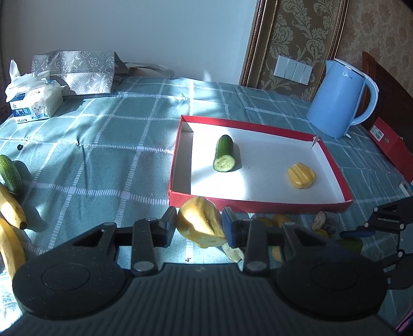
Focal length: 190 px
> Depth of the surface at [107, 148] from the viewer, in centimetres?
31.0
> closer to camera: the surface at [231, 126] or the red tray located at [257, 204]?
red tray located at [257, 204]
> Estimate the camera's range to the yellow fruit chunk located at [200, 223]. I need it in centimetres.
13.1
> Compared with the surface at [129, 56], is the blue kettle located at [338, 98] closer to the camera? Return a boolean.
true
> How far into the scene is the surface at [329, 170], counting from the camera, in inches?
13.2
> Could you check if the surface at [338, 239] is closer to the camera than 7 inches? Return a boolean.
false
